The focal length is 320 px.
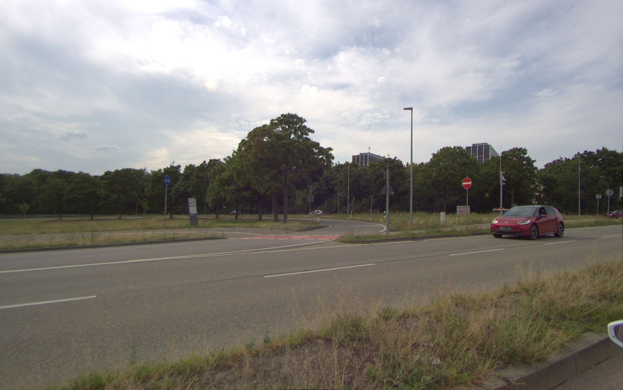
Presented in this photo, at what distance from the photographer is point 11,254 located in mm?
10303

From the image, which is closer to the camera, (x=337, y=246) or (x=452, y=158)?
(x=337, y=246)

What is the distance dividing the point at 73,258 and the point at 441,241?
12.6 metres

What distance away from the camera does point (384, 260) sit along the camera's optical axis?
835 cm

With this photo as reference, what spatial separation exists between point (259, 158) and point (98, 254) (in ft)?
70.2

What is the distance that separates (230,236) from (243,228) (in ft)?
13.8

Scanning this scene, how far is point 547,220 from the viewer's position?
15.6 metres

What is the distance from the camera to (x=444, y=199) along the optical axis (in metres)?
68.9

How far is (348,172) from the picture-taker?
53.4 meters

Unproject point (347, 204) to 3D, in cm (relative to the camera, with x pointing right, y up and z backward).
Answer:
(786, -168, -7612)

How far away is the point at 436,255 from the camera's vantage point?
913 cm

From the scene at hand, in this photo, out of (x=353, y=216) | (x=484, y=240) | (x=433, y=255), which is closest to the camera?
(x=433, y=255)

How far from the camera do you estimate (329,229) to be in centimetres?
2178

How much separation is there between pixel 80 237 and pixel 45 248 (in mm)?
1678

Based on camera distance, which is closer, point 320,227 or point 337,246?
point 337,246

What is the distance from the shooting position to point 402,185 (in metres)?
64.8

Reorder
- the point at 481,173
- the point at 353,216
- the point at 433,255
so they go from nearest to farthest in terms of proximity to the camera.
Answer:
the point at 433,255 < the point at 353,216 < the point at 481,173

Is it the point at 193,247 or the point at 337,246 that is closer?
the point at 337,246

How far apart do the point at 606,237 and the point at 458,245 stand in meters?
8.42

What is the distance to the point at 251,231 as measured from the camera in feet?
64.9

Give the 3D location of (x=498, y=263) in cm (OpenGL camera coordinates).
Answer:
(462, -158, -799)

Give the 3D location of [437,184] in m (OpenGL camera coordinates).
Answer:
(23.64, 2.44, -60.90)

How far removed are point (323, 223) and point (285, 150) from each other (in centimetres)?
805
